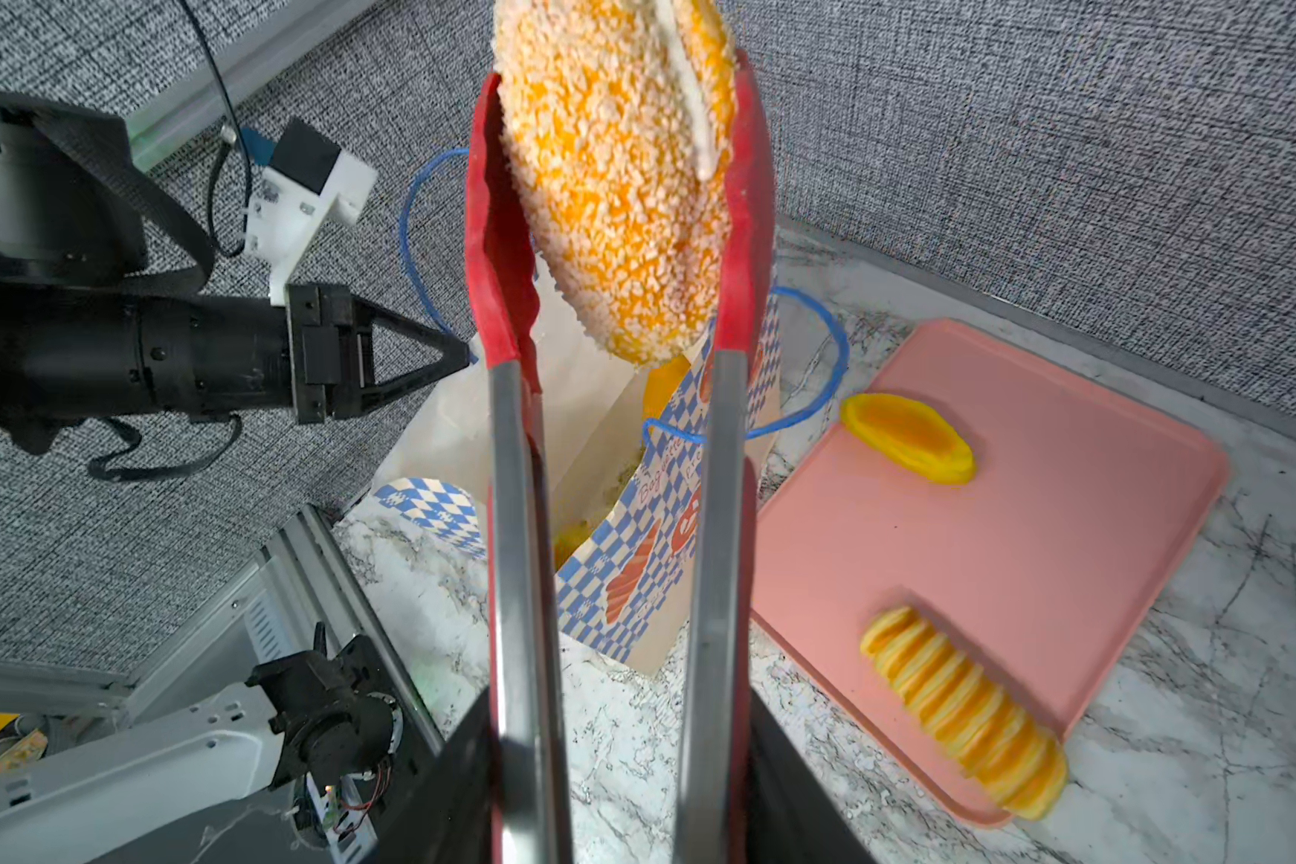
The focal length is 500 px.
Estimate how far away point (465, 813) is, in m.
0.070
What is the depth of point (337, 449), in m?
0.685
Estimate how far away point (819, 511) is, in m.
0.500
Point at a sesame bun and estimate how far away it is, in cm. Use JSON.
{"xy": [619, 72], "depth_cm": 10.0}
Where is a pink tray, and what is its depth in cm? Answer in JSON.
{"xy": [1036, 559], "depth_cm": 43.2}
